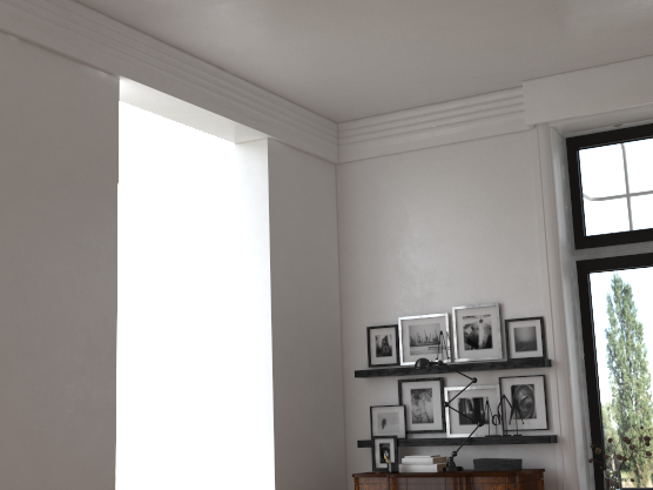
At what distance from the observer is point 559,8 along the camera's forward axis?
635 cm

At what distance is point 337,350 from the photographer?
8263 millimetres

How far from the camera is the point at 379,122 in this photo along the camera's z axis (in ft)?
27.5

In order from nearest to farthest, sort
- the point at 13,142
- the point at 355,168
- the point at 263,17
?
the point at 13,142 < the point at 263,17 < the point at 355,168

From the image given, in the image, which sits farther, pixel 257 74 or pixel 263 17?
pixel 257 74

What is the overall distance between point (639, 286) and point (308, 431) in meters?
2.63

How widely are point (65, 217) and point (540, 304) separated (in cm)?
352

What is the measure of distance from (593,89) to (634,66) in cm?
32

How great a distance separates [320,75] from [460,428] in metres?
2.77

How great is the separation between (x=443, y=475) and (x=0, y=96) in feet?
12.2

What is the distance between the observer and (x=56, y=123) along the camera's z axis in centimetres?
581

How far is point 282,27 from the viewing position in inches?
256

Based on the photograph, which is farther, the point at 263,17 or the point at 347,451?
the point at 347,451

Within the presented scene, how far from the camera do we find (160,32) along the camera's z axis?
650 cm

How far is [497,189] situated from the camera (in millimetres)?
7825

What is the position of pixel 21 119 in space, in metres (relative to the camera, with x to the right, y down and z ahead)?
(-1.64, -0.68, 5.58)

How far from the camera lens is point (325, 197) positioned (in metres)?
8.38

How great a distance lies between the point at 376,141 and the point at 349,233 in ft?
2.53

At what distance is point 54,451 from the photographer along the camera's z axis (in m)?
5.53

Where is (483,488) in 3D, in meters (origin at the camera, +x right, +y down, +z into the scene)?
(1.03, 1.60, 6.91)

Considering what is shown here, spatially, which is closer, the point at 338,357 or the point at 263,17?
the point at 263,17

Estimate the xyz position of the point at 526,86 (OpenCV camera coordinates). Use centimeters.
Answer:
(148, -117, 766)

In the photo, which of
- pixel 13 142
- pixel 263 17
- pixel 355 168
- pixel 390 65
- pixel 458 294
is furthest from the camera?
pixel 355 168
